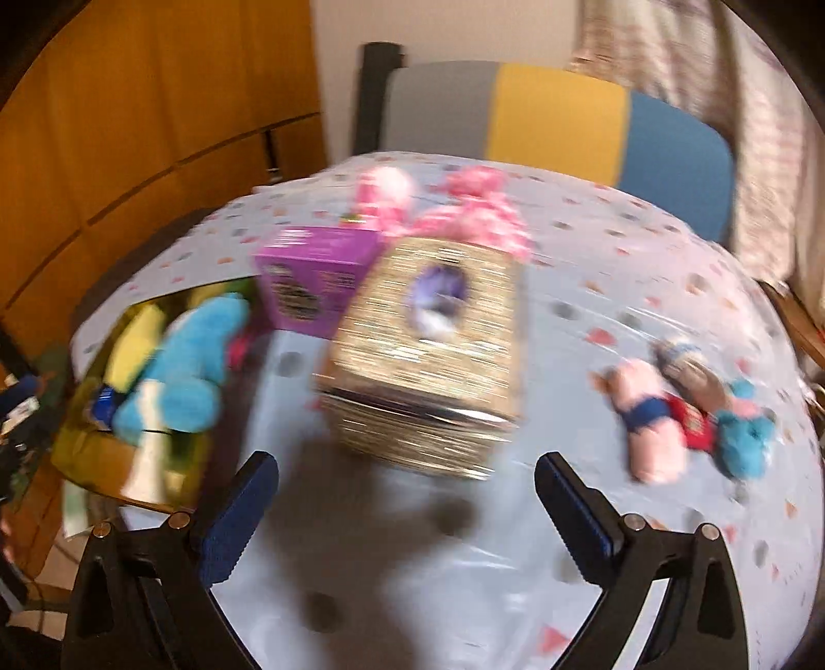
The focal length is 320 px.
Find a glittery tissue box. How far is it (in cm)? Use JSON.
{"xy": [427, 356], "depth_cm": 17.1}
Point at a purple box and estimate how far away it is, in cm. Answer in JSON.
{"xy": [314, 278], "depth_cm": 25.9}
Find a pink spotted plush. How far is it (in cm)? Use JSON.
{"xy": [481, 222], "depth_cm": 24.1}
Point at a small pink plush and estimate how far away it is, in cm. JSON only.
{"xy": [646, 428], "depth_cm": 21.3}
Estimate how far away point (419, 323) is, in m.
0.185
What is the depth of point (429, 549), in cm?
19.1
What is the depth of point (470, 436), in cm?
16.3
